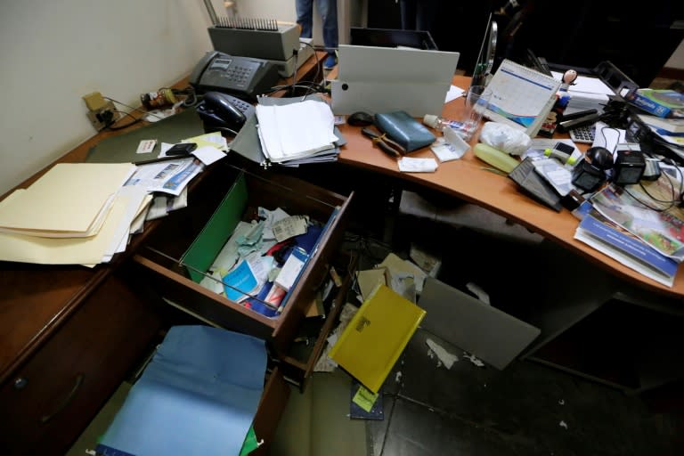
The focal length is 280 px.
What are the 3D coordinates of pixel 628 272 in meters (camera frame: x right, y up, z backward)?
(0.68, -0.11, -0.67)

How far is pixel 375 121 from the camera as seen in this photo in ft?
3.62

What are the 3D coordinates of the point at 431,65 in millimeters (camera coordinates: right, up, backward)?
(322, 586, -1014)

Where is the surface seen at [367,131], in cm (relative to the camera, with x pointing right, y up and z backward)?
(10, 37, -108)

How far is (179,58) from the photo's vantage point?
142 centimetres

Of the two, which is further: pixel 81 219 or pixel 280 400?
pixel 280 400

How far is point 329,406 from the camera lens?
3.64ft

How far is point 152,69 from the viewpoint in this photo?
130 centimetres

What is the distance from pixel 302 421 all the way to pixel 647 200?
53.0 inches

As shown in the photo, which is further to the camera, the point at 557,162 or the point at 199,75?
the point at 199,75

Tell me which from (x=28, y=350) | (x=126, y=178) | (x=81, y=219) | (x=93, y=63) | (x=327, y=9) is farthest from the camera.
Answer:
(x=327, y=9)

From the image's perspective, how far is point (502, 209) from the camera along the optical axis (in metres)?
0.83

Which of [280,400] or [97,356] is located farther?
[280,400]

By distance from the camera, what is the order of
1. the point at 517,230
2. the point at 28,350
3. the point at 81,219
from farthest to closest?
1. the point at 517,230
2. the point at 81,219
3. the point at 28,350

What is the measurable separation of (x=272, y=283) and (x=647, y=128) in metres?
1.45

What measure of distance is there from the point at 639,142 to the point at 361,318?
122 cm

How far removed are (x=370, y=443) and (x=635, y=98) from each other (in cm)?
167

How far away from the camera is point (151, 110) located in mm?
1223

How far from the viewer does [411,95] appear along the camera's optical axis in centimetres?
110

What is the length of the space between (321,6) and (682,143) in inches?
108

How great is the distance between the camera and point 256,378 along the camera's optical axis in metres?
0.84

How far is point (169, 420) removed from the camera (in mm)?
770

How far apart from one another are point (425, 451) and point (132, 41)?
6.59 ft
